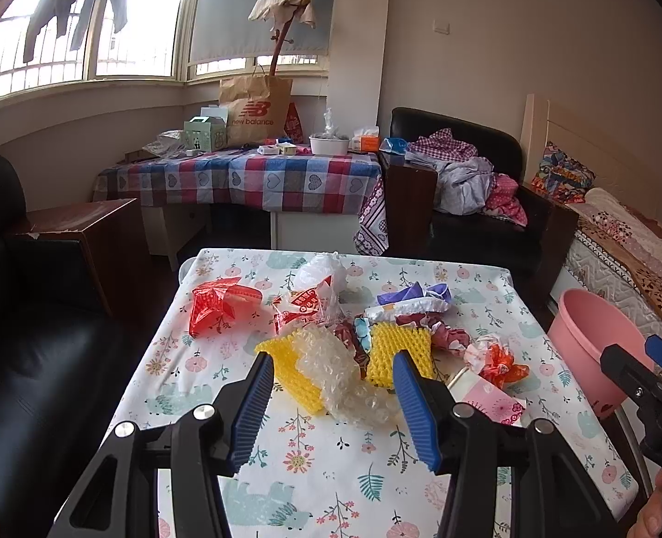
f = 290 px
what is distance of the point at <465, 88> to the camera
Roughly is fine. 129 cm
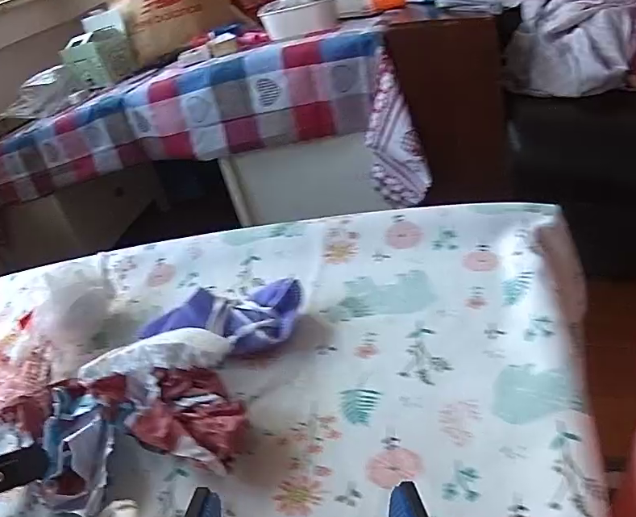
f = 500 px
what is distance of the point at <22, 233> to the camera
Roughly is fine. 131 cm
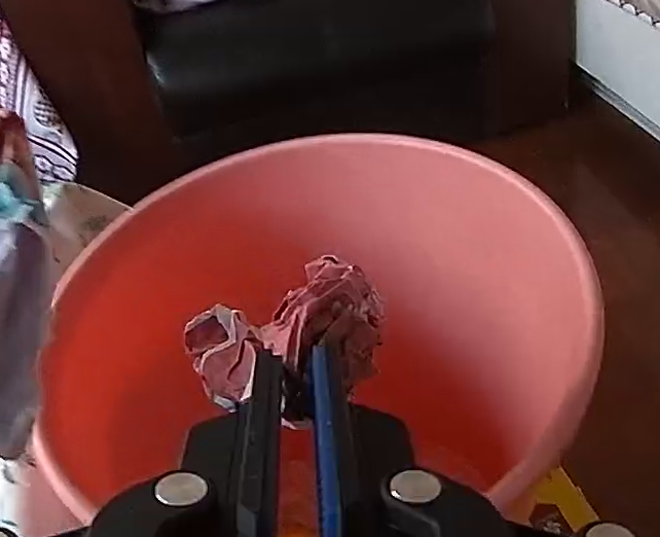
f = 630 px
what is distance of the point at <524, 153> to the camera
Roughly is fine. 110 cm
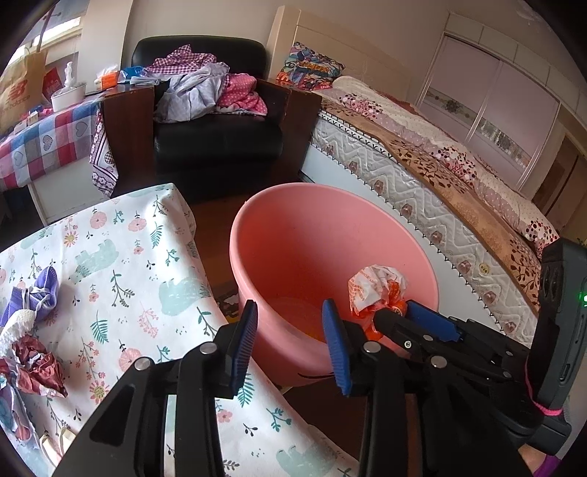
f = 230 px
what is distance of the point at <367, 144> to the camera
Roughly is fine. 81 cm
